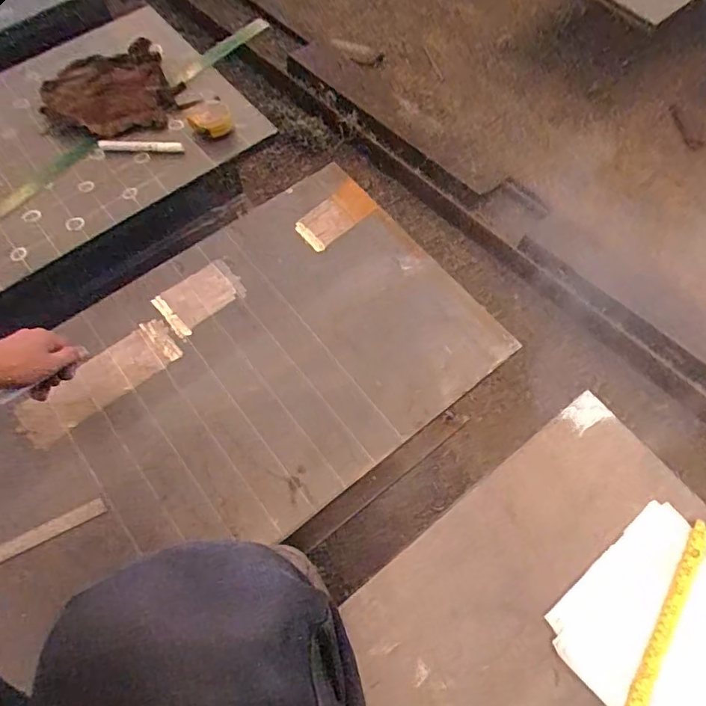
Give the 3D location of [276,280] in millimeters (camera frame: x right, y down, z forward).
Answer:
(-122, -115, 843)

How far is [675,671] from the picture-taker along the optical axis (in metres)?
0.592

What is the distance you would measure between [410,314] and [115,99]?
61.9 cm

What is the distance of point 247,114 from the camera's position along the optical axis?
2.987ft

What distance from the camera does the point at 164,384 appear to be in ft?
2.438

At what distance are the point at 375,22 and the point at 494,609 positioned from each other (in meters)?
2.200

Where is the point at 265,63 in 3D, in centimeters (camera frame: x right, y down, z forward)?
(-27.7, -91.8, 168.8)

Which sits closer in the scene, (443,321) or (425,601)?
(425,601)

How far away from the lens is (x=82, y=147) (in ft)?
2.941

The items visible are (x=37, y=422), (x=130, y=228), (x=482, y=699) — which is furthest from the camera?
(x=130, y=228)

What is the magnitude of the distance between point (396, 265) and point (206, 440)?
1.279ft

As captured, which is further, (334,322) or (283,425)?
(334,322)

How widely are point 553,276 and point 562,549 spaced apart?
1086mm

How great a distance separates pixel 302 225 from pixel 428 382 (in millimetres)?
315

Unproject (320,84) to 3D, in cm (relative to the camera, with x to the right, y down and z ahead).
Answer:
(-11.0, -90.5, 179.3)

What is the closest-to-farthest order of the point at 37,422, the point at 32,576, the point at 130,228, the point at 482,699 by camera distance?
the point at 482,699, the point at 32,576, the point at 37,422, the point at 130,228

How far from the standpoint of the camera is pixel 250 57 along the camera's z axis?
161.2cm

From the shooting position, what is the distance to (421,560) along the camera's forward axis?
0.636m

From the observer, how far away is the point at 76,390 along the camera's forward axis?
73.3 centimetres

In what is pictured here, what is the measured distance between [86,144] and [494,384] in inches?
44.73

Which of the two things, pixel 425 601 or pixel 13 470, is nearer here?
pixel 425 601

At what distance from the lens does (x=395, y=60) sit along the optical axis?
2255 millimetres

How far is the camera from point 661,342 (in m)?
1.474
